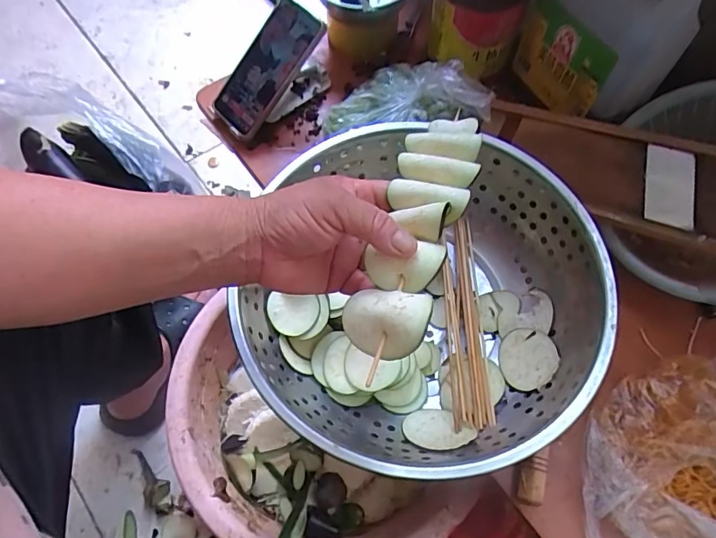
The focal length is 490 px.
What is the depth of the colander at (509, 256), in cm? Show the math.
Edge pixels: (226, 300), (617, 300)
Actual size ≈ 37.7 cm
Size in pixels = 617 - 226 = 391 px
Depth = focal length · actual size / size in pixels = 490 · 37.7 / 391 = 47.2 cm
